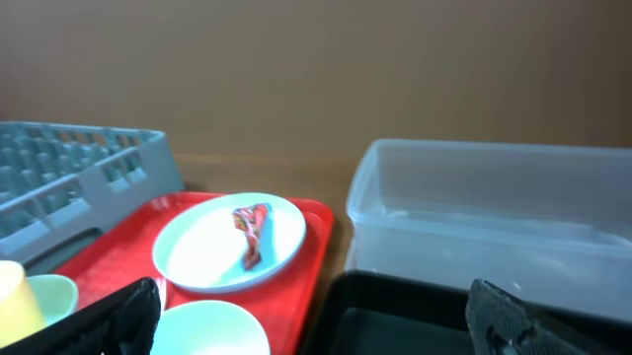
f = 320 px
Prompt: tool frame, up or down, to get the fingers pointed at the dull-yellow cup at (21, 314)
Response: down

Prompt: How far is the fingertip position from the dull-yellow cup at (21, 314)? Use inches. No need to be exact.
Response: ~11 inches

